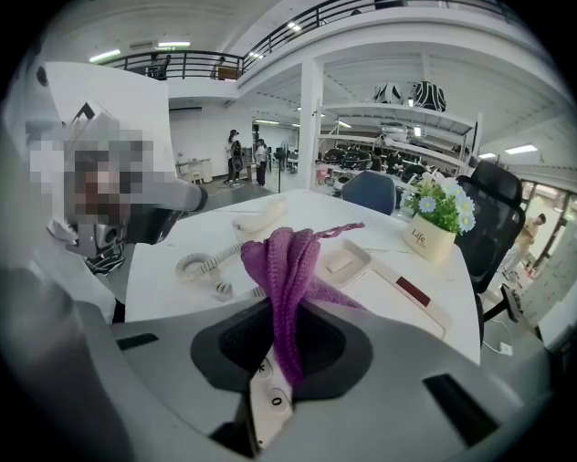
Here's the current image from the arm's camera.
The surface at (x=287, y=115) and the bunched purple cloth seen at (x=285, y=263) differ in depth, and the closer of them is the bunched purple cloth seen at (x=285, y=263).
The distance between the lens and the surface at (x=278, y=104) is 3.582 m.
The camera sees the surface at (x=387, y=243) at a depth of 0.291 m.
The range from the camera to the surface at (x=249, y=213) is 0.418 m.
The surface at (x=360, y=215) is at a depth of 0.423 m.
The distance of the surface at (x=249, y=213) from the bunched purple cloth seen at (x=285, y=263) is about 0.349 m.
